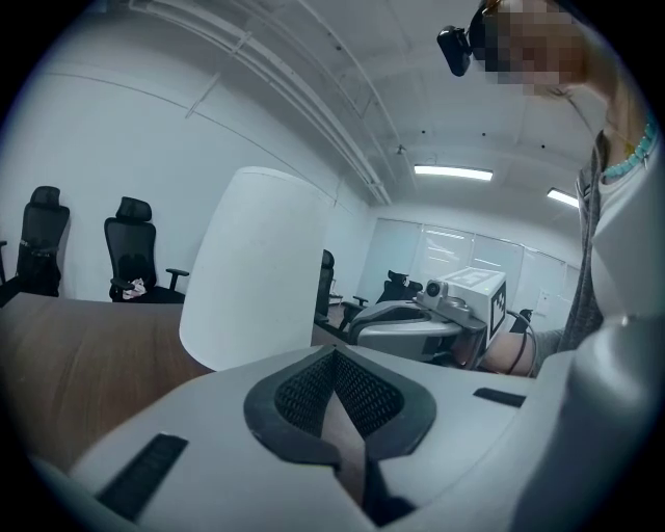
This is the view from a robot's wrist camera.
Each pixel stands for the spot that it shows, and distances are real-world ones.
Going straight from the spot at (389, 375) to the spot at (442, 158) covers 3.7 meters.
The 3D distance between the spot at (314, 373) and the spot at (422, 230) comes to 3.6 meters.
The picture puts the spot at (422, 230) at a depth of 3.0 meters.
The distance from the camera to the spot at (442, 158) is 2.3 meters.
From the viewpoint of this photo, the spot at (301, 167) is 2.0 meters away.
